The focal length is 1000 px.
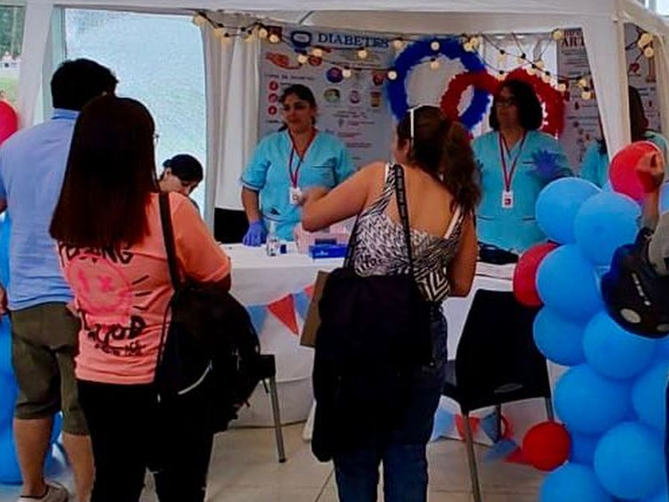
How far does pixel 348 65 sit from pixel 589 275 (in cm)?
291

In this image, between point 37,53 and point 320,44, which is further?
point 320,44

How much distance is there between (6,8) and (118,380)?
19.5 ft

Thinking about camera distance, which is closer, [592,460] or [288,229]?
[592,460]

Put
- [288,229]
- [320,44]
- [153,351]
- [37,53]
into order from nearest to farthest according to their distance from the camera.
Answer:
1. [153,351]
2. [37,53]
3. [288,229]
4. [320,44]

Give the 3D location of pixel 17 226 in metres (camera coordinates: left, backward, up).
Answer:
(0.89, -2.91, 0.07)

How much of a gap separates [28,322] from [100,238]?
3.20 ft

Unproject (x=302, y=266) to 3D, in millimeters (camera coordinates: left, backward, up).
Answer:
(115, -3719, -57)

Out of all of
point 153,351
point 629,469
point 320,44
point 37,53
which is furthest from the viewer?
point 320,44

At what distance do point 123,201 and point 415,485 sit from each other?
1.04 meters

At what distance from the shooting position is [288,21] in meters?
5.29

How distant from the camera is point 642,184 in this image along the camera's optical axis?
106 inches

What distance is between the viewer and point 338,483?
255 cm

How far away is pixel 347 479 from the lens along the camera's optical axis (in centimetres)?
254

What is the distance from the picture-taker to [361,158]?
5478 mm

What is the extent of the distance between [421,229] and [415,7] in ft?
5.26

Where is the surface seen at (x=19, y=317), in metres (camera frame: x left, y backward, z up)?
(0.91, -2.99, -0.19)

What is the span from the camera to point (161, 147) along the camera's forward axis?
7445 mm

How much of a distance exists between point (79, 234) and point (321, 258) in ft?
5.97

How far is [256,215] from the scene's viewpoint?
4.71m

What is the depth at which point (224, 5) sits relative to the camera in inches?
149

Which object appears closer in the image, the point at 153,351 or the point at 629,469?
the point at 153,351

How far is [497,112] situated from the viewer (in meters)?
4.30
